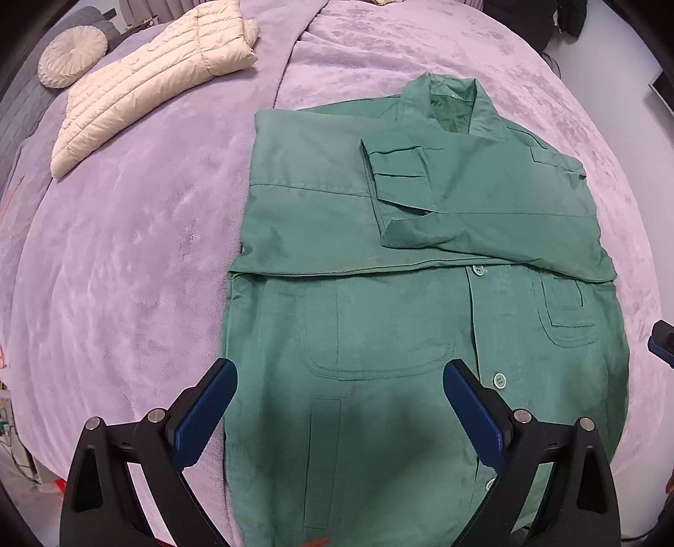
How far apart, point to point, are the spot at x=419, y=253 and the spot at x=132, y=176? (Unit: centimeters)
Approx. 35.5 centimeters.
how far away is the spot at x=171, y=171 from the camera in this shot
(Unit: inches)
Approx. 9.1 inches.
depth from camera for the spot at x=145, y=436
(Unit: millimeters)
Approx. 52 millimeters.
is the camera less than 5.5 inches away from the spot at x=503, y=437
Yep.
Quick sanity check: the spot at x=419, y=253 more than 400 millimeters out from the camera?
Nope.
